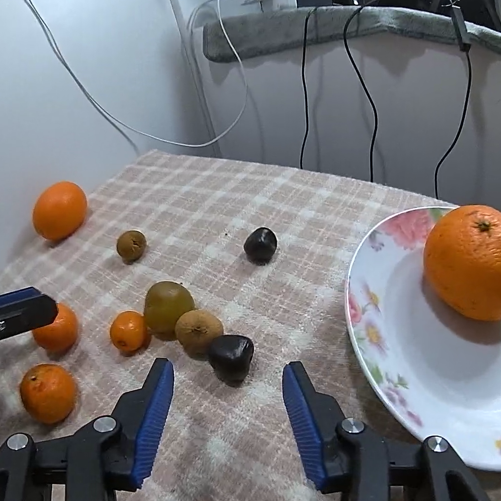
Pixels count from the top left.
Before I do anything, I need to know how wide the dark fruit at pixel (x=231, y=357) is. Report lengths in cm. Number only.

2.4

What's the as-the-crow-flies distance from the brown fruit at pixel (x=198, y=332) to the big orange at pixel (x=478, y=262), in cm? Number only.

15.6

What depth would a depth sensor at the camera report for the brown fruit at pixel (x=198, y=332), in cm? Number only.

16.5

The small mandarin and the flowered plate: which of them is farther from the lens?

small mandarin

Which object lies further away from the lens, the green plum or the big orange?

green plum

